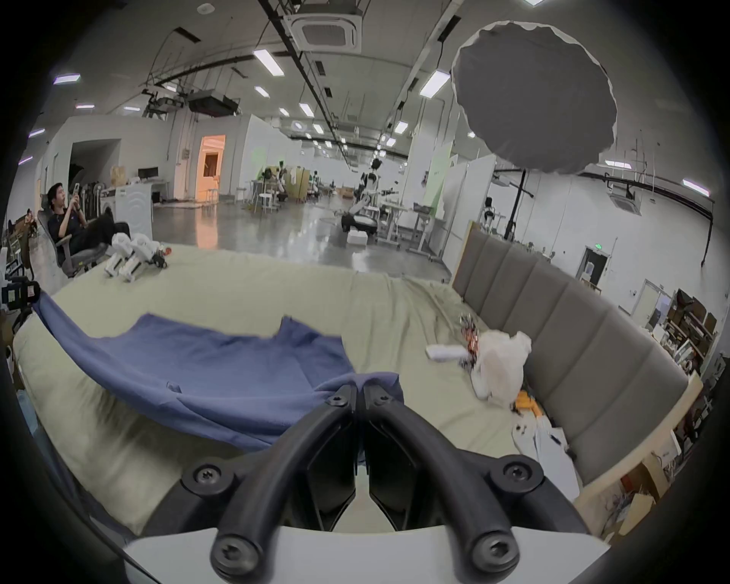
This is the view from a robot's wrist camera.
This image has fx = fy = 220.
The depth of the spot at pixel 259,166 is 581.1 centimeters.
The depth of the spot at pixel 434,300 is 89.7 centimeters.
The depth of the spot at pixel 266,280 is 79.4 centimeters.
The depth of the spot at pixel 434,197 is 340.6 centimeters.
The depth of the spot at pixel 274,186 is 544.3 centimeters.
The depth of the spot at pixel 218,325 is 50.8 centimeters.
